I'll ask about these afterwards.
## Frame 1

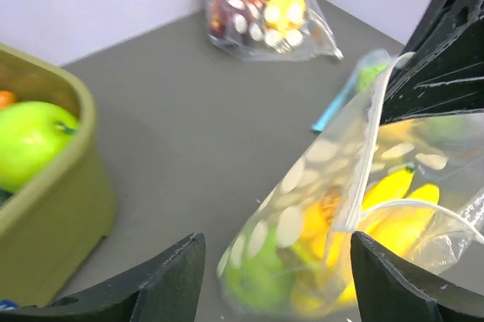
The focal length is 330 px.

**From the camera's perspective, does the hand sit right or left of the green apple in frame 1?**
right

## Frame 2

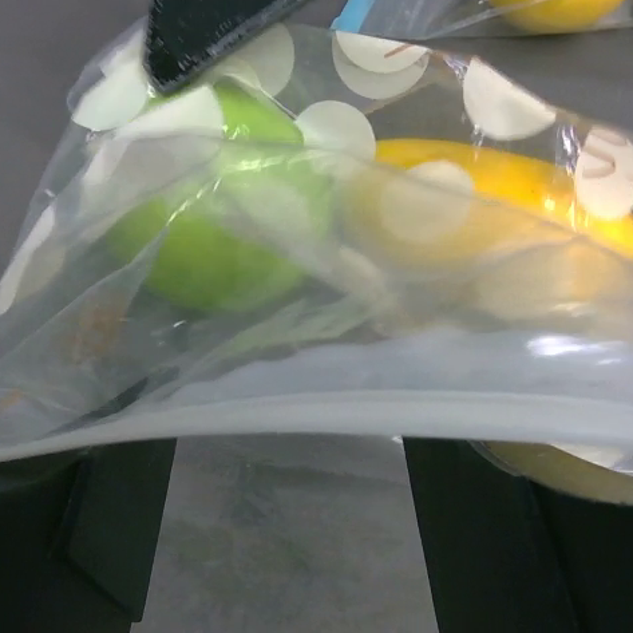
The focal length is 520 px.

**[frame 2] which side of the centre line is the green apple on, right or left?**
left

